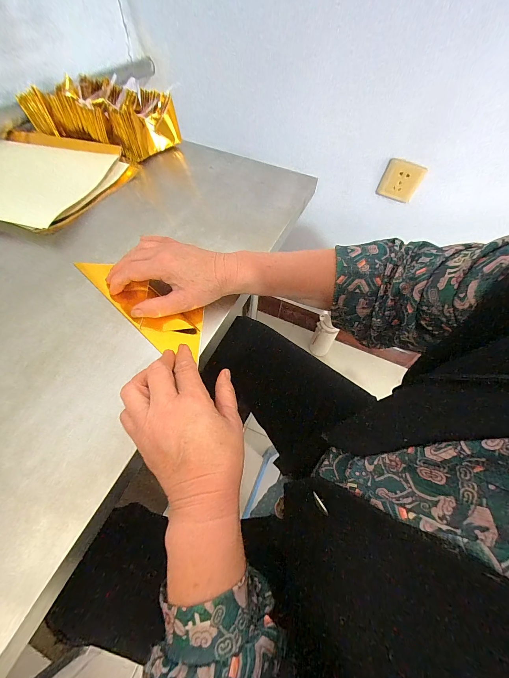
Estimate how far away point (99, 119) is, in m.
0.478
